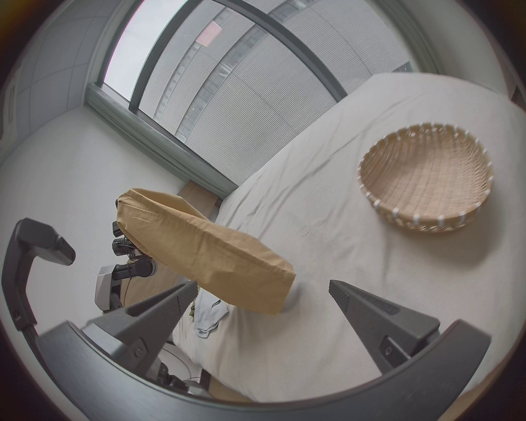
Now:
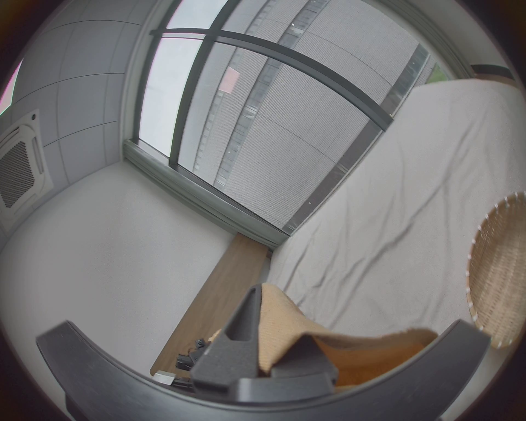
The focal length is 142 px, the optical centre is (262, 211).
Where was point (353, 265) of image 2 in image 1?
[281, 192]
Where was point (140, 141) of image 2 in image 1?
[104, 84]
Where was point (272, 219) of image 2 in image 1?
[228, 172]
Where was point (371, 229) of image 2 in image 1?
[299, 167]
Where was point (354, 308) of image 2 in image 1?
[276, 221]
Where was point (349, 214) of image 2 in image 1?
[287, 160]
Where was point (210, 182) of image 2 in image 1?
[171, 132]
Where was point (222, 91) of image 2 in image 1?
[199, 44]
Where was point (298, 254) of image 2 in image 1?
[243, 197]
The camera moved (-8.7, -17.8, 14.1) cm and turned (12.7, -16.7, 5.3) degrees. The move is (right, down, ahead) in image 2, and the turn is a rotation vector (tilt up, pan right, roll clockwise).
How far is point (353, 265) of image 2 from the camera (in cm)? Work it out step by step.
Match in image 1: (281, 192)
Lens distortion: too large to triangulate
Depth by eye ≈ 49.3 cm
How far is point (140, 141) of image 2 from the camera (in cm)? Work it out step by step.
Match in image 1: (104, 84)
Lens distortion: too large to triangulate
Depth by eye ≈ 156.0 cm
